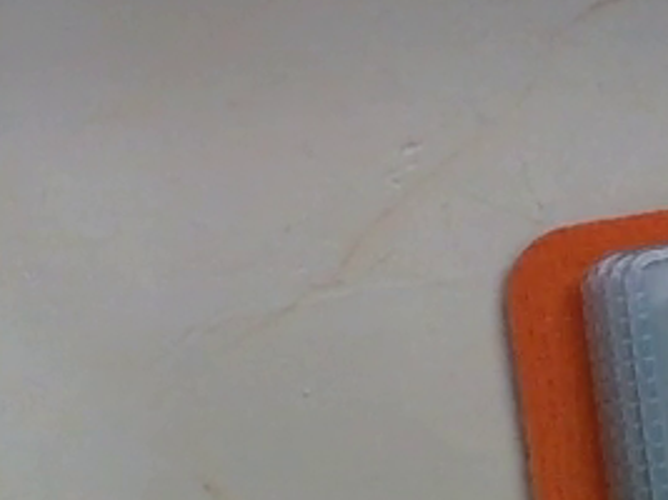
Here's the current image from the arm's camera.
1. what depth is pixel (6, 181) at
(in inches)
about 4.1 inches
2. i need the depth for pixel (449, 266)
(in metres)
about 0.107 metres
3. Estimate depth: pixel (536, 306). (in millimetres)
about 106 millimetres
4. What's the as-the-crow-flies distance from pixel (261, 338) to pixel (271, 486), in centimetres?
about 1.6 centimetres
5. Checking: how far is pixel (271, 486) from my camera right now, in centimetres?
about 10.2 centimetres
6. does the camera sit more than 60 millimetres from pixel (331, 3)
yes
